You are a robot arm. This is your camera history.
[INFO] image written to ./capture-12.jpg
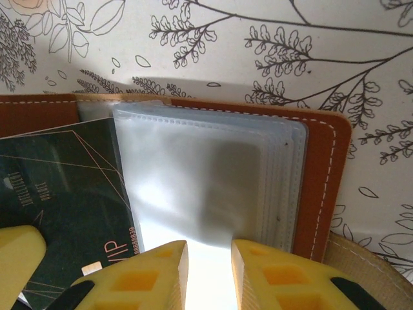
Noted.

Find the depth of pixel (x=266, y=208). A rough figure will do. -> 8 centimetres.
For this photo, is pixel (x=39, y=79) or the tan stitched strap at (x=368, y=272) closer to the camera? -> The tan stitched strap at (x=368, y=272).
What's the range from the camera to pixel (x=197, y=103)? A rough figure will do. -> 9 centimetres.
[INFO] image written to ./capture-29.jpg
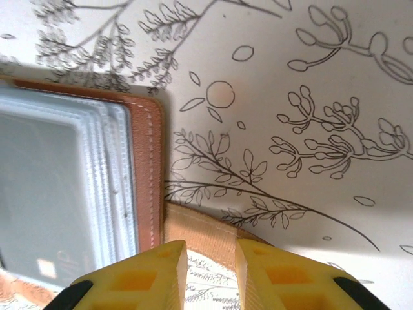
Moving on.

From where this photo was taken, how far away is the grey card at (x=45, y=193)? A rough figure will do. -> 10 centimetres.
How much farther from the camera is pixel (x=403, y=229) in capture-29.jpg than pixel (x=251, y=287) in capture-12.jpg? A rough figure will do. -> 2 centimetres.
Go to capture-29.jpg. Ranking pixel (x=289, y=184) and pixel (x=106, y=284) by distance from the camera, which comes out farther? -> Pixel (x=289, y=184).
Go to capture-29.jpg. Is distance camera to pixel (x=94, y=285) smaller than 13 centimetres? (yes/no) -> Yes.
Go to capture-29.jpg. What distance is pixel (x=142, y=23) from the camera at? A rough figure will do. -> 8 centimetres.
